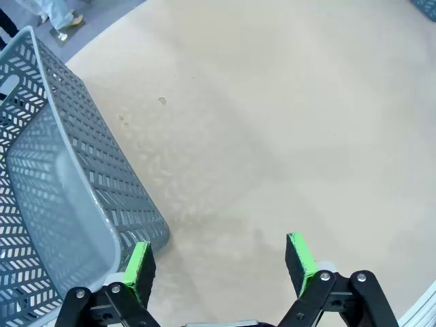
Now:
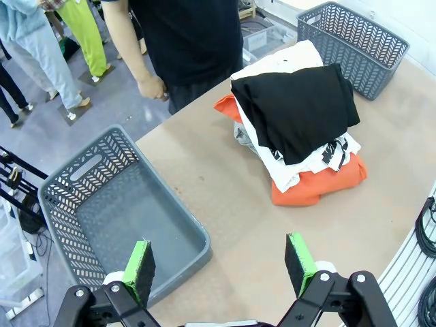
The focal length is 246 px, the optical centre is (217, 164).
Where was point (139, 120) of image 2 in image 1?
hidden
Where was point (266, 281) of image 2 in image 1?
[253, 290]
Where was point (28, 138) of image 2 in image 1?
hidden
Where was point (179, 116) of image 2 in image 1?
[143, 9]
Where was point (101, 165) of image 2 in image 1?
[22, 89]
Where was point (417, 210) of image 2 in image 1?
out of view
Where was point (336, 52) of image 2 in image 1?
out of view
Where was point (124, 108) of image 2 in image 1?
hidden
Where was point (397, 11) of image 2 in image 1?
out of view
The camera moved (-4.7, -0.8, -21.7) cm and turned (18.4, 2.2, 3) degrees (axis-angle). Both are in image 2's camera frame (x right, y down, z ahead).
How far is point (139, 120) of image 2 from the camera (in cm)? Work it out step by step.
Same point in image 1: hidden, so can't triangulate
Depth ≈ 179.0 cm
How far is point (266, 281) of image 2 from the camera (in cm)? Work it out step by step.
Same point in image 1: (253, 290)
Lens distortion: too large to triangulate
Depth ≈ 40.2 cm
